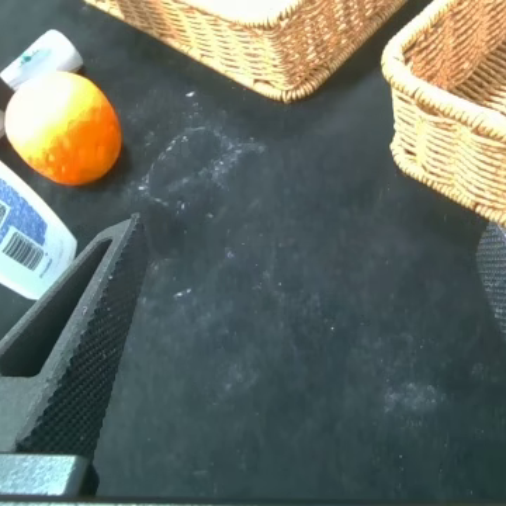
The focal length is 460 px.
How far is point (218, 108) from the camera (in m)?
0.35
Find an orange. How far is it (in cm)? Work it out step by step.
Location: (63, 131)
Edge pixels: (29, 163), (101, 92)
Span in the image = sqrt((101 - 29)^2 + (163 - 92)^2) = 101 px
True span: about 7.0 cm
Depth = focal length * true span / span in the image = 460 * 7.0 / 101 = 31.9 cm
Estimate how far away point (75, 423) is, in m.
0.08
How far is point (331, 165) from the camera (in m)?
0.29
